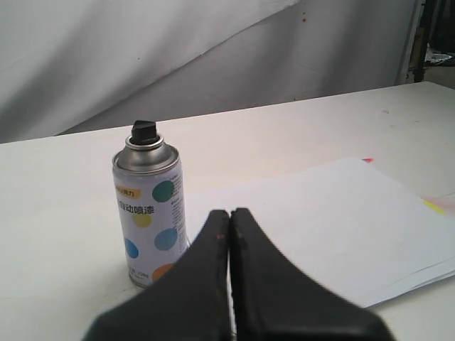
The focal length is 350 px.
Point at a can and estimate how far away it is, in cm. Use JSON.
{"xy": [147, 166], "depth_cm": 27.7}
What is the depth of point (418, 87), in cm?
88.9
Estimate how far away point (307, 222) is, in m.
0.422
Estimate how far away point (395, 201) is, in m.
0.462
